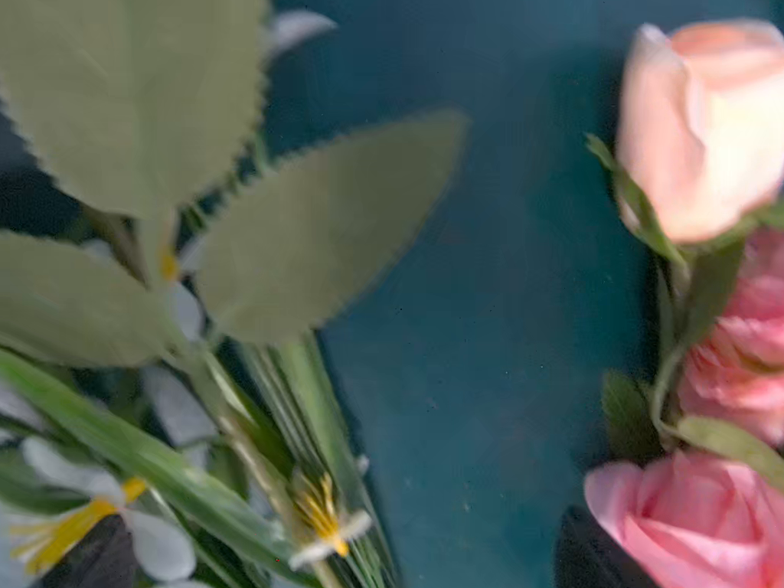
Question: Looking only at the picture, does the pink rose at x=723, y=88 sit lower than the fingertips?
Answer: no

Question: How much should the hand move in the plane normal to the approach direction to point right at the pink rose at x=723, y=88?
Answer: right: 9 centimeters, then up: 6 centimeters

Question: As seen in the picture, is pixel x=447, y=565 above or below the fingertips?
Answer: below

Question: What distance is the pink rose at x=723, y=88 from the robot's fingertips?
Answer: 12 centimeters

